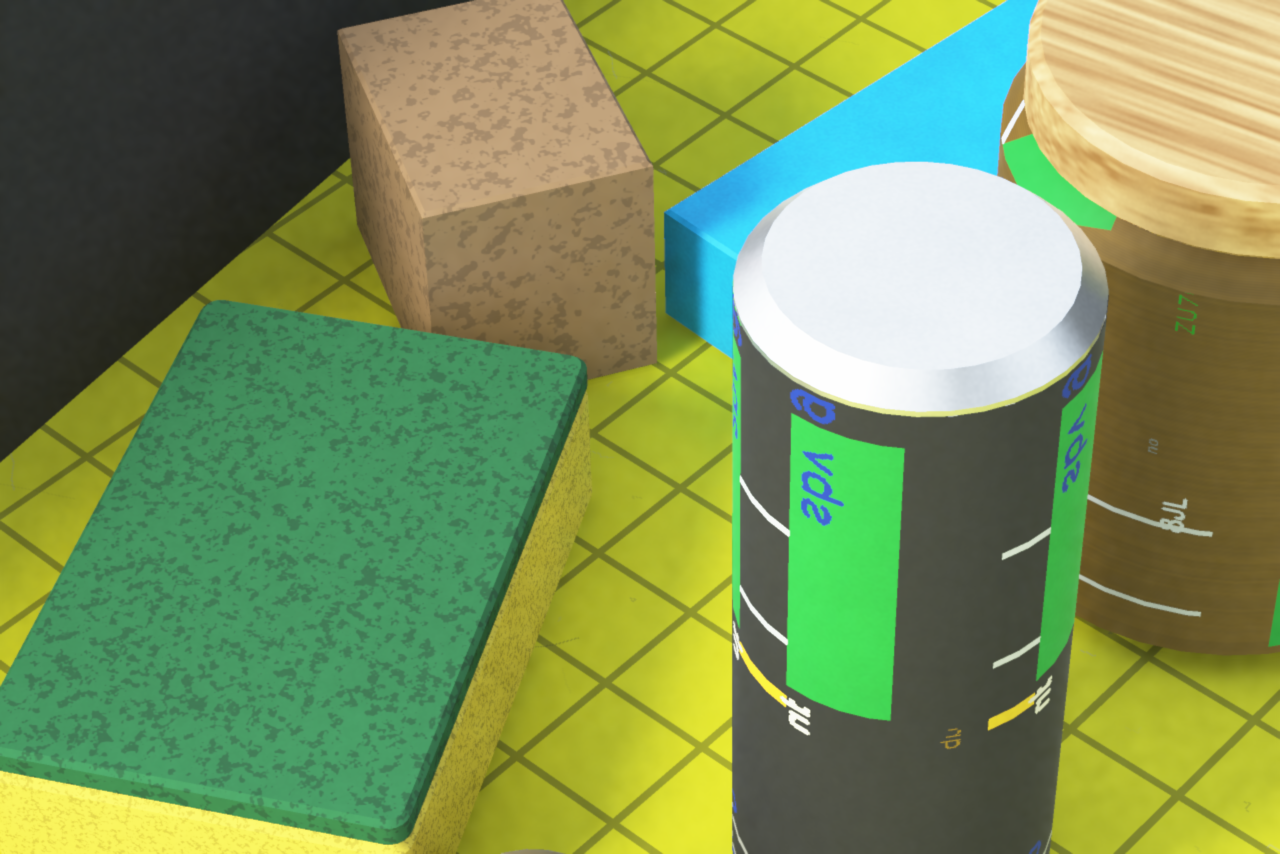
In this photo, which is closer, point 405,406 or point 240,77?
point 405,406

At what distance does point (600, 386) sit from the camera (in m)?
0.64

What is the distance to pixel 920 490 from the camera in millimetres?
452

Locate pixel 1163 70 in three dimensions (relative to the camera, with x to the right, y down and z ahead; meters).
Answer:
(0.085, -0.058, 0.531)

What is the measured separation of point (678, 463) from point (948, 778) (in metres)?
0.14

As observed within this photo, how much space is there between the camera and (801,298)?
1.486ft

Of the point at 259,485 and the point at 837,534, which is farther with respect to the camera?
the point at 259,485

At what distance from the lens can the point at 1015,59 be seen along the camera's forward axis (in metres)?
0.67

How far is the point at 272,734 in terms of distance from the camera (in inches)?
20.79

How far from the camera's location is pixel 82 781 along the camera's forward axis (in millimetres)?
526

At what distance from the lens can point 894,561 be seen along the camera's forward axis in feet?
1.52

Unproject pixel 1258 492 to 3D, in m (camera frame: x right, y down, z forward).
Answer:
(0.104, 0.011, 0.548)

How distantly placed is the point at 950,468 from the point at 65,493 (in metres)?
0.23

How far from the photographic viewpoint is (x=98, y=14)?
1.964 ft

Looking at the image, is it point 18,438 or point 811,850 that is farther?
point 18,438

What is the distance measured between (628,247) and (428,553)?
9.0cm

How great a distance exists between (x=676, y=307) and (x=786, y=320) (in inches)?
7.83

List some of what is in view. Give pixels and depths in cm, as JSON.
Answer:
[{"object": "box", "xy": [502, 182], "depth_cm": 60.4}]
